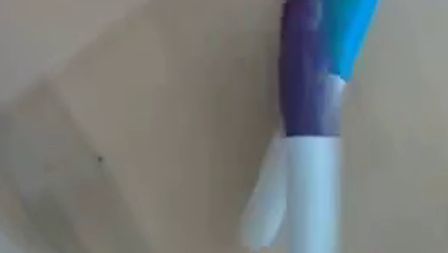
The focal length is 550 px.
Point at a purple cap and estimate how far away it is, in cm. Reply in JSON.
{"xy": [307, 105], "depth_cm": 13.8}
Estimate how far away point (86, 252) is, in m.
0.145
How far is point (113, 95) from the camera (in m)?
0.144
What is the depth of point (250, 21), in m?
0.150
